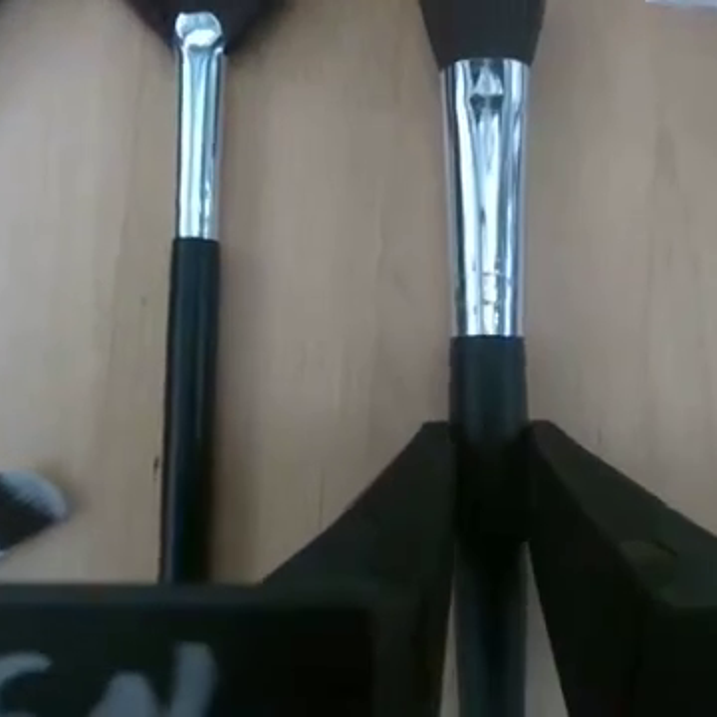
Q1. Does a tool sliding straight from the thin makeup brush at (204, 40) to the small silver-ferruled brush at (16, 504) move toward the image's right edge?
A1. no

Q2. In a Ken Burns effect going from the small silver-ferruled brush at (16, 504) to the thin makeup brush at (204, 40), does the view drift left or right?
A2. right

